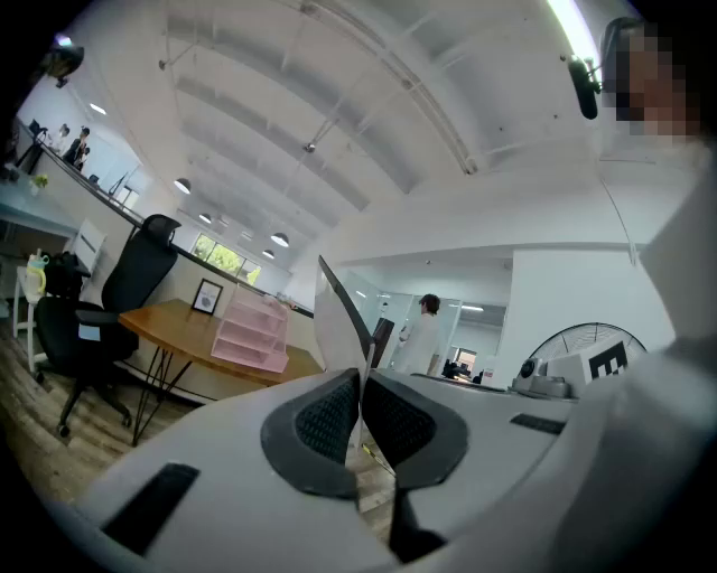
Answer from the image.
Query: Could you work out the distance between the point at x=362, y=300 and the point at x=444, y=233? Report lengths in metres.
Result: 3.200 metres.
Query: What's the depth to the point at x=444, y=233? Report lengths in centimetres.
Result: 182.3 centimetres.
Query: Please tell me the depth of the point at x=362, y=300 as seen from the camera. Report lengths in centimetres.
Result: 470.7 centimetres.
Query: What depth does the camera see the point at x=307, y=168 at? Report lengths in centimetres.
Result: 309.7 centimetres.
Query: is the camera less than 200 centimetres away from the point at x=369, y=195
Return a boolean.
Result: False
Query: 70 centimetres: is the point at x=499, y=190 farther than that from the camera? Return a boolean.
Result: True
